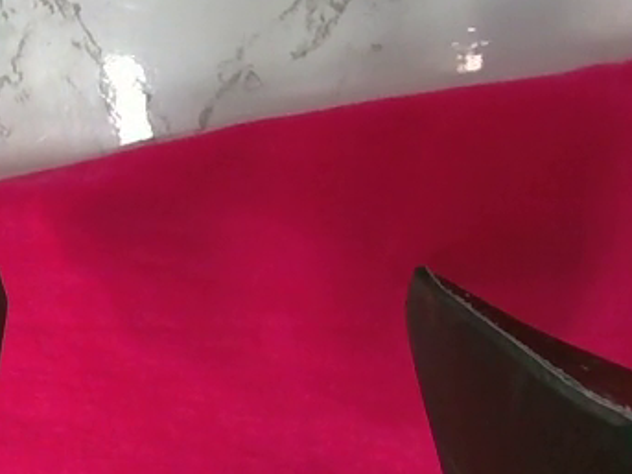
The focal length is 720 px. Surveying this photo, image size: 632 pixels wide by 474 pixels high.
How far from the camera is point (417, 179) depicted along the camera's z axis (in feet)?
0.522

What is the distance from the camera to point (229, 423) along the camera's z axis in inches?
7.20

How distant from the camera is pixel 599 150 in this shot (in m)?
0.153

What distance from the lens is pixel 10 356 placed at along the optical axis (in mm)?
182

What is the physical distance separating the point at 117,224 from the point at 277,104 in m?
0.048

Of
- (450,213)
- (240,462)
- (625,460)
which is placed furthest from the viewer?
(240,462)

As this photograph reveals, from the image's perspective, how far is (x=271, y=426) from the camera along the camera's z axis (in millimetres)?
182

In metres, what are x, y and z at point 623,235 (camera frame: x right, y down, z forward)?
(0.063, -0.001, 0.158)

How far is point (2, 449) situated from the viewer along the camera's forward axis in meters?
0.190

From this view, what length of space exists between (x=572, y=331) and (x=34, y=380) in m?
0.131

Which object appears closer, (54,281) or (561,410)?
(561,410)

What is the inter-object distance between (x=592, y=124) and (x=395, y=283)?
52 millimetres

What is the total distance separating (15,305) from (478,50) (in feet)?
0.416

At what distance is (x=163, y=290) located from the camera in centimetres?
17.3

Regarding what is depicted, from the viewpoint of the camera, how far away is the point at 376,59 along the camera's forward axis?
0.156m

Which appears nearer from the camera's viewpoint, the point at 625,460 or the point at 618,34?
the point at 625,460

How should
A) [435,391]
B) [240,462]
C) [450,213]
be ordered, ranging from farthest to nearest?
[240,462], [450,213], [435,391]

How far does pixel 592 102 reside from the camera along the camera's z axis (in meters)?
0.150

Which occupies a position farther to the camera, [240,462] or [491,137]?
[240,462]

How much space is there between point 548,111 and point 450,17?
0.027m

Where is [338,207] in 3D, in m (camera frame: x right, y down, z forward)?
(0.004, -0.007, 0.162)

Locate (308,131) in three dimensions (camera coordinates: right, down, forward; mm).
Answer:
(-2, -23, 159)

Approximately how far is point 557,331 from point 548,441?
7.5cm
